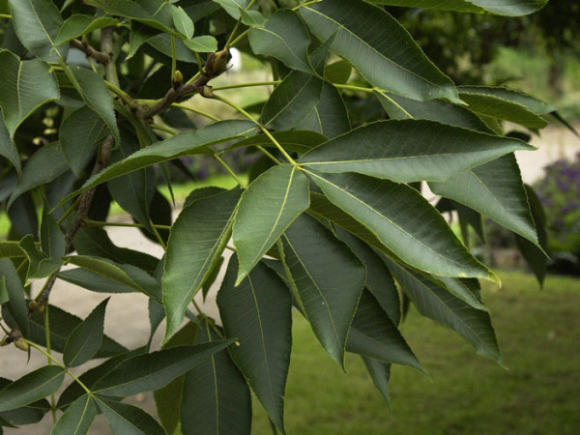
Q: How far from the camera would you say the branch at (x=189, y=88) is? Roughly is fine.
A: 0.71 metres
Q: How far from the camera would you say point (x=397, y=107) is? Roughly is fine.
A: 0.71 metres
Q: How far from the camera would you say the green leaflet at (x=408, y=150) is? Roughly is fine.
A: 0.63 metres
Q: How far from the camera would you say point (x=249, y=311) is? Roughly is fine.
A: 0.73 metres
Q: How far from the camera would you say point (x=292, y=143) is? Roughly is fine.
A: 0.67 metres
